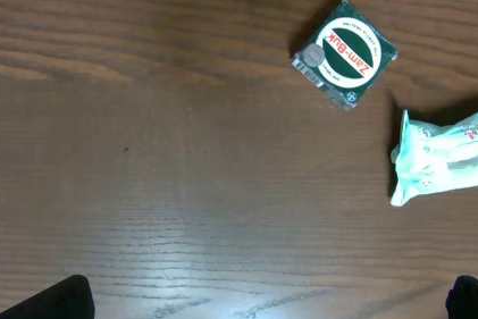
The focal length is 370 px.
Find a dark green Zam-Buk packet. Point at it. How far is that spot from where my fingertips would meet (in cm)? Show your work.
Where the fingertips would meet: pixel (263, 297), depth: about 9.5 cm
Dark green Zam-Buk packet: pixel (346, 53), depth: about 29.7 cm
Forward = object depth - fingertip depth = 29.7 - 9.5 = 20.2 cm
Right of the fingertips: about 6.5 cm
Down from the fingertips: about -12.5 cm
Distance = sqrt(forward^2 + right^2 + down^2) = sqrt(20.2^2 + 6.5^2 + (-12.5)^2) = 24.6 cm
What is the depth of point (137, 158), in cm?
30.0
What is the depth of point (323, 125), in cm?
32.2
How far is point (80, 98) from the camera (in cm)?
29.1
